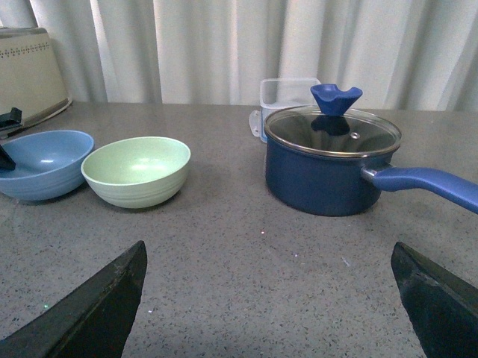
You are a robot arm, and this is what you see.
If x were measured rightward from the left edge, which of the blue bowl located at column 48, row 158 and the image centre would have the higher x, the object or the centre?
=> The centre
To push the blue bowl located at column 48, row 158 off the farther of the photo's left and right edges, which side of it do I poke, right or left?
=> Left
